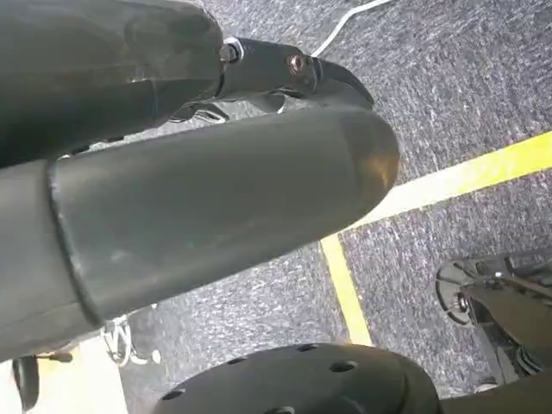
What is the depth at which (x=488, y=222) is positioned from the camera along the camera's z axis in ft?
1.616

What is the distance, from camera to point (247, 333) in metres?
0.835

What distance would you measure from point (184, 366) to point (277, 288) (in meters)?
0.450

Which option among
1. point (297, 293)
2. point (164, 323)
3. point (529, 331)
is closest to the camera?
point (529, 331)

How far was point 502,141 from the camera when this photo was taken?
472 millimetres

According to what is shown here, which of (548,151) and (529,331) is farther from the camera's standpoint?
(548,151)

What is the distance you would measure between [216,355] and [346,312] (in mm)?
423

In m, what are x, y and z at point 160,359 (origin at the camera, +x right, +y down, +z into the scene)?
(-0.342, 0.451, 1.083)

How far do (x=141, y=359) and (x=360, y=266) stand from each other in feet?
2.826

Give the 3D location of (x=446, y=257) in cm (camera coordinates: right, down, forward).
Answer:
(24.3, 7.2, 53.2)

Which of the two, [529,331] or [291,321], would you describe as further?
[291,321]

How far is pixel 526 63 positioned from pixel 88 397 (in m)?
1.490

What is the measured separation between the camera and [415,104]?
1.752ft

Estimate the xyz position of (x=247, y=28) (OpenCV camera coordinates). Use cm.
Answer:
(-5.4, -33.7, 70.6)

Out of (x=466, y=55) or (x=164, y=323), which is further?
(x=164, y=323)

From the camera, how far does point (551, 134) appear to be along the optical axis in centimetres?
44.1

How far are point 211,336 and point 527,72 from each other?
0.820 meters

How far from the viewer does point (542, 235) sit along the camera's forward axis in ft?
1.499

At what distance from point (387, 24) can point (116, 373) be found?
1336 millimetres

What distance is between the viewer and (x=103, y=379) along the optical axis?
1271mm

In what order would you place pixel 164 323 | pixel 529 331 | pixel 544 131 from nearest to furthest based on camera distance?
pixel 529 331 < pixel 544 131 < pixel 164 323

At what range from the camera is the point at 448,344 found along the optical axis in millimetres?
542

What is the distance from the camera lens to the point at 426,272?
55.1cm
